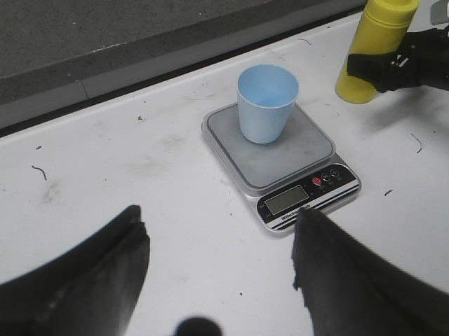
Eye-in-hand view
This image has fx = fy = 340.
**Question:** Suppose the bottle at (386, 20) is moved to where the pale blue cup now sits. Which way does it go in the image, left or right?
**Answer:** Left.

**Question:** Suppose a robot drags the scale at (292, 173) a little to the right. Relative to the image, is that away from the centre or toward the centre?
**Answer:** Away from the centre.

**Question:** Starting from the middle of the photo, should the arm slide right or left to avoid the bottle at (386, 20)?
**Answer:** Left.

